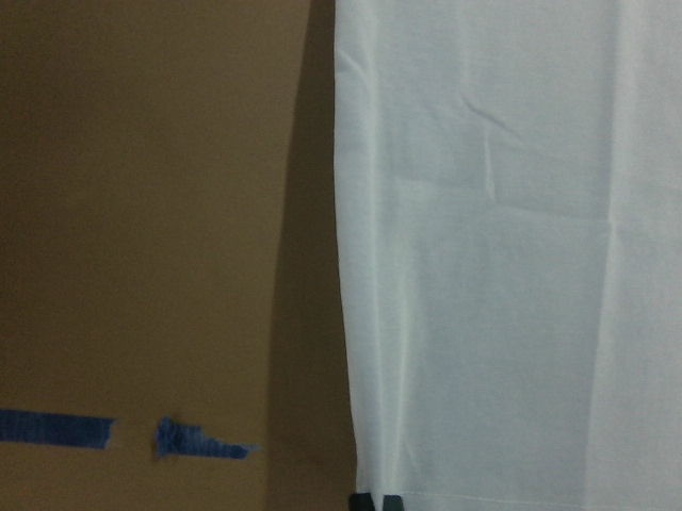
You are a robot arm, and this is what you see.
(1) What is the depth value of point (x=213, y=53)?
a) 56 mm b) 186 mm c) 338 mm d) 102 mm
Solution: b)
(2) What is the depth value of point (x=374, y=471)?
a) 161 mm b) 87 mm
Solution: a)
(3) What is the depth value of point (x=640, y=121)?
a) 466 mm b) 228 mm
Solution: b)
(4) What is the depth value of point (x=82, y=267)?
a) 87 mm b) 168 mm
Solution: b)
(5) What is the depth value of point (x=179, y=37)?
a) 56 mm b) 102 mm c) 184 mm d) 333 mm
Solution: c)
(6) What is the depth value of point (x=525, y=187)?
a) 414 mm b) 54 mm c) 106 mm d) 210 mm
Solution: d)
